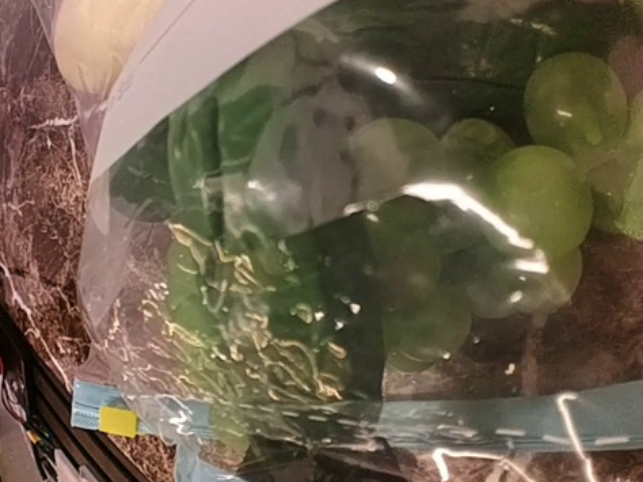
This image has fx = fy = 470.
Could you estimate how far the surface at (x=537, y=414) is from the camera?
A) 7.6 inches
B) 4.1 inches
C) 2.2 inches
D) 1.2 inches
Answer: B
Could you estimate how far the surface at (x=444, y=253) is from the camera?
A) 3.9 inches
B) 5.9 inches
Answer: A
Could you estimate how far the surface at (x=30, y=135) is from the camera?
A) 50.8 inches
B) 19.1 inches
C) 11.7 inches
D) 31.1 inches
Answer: C
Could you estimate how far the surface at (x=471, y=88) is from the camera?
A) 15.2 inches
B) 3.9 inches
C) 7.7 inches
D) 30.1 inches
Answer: B
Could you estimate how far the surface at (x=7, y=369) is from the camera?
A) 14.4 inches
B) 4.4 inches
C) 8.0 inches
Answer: A
